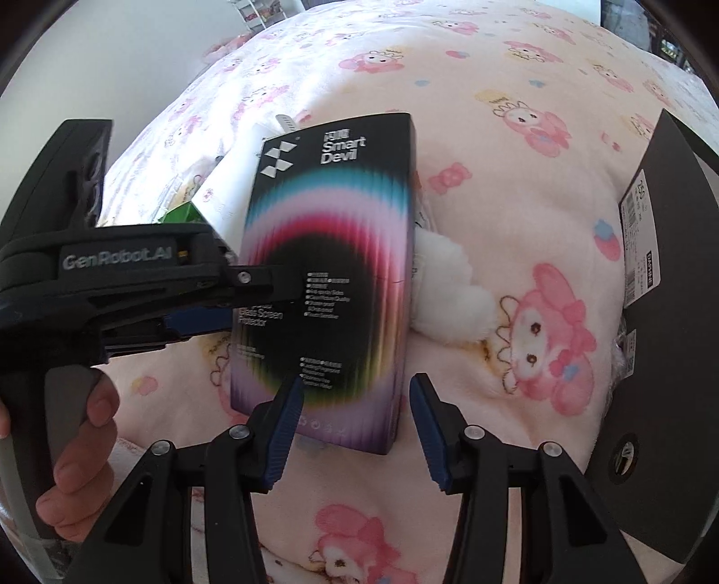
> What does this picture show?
A hand-held gripper is reaching toward a colourful Smart Devil screen protector box on a pink cartoon-print bed cover, with another gripper in view on the left.
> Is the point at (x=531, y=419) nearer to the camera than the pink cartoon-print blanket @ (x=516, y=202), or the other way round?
point at (x=531, y=419)
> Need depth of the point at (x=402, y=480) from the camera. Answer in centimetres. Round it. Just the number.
13
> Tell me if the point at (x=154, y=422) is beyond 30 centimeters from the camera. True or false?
False.
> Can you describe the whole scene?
A pale pink fabric printed with cartoon characters covers most of the view, and a tall box with a rainbow-coloured ring on a black background is near the middle. Two dark gripper jaws come in from the bottom, and a hand on the left holds a black device marked GenRobot.AI. A large dark box with a white label stands on the right, and something white and fluffy is behind the colourful box.
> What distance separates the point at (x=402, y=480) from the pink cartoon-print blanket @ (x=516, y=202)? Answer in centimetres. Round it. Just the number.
18
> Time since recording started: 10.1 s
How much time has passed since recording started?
10.1 seconds
